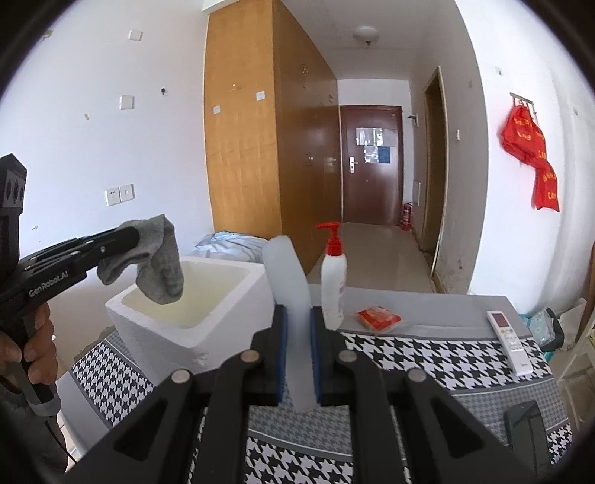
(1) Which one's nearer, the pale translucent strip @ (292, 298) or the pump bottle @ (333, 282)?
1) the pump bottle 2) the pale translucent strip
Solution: 2
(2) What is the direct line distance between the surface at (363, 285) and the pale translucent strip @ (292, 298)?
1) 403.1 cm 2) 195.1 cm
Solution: 2
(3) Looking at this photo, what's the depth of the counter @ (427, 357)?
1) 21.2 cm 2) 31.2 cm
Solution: 2
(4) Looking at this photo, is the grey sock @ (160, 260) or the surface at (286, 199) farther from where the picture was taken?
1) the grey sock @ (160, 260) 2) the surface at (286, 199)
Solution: 2
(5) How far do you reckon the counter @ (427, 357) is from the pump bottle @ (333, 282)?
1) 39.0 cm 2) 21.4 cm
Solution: 2
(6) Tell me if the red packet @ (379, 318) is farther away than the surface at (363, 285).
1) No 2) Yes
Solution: 1
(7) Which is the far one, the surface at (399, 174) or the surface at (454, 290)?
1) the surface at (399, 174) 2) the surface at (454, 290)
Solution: 1
